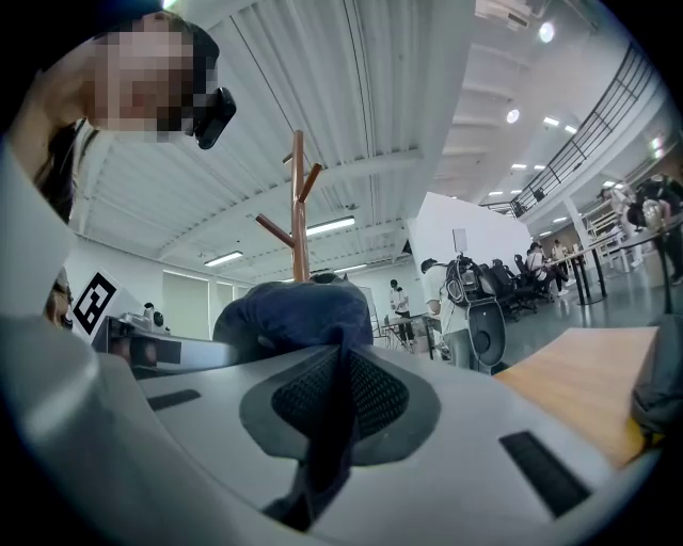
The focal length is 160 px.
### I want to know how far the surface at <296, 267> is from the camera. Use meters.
Around 0.307 m.

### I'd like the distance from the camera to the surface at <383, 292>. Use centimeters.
Around 555.8 cm.

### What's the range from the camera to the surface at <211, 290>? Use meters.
Around 4.549 m.

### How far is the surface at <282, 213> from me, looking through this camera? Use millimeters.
Around 2720 mm.

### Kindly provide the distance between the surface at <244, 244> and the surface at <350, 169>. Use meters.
Around 3.050 m.

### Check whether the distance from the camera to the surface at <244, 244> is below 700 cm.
Yes.

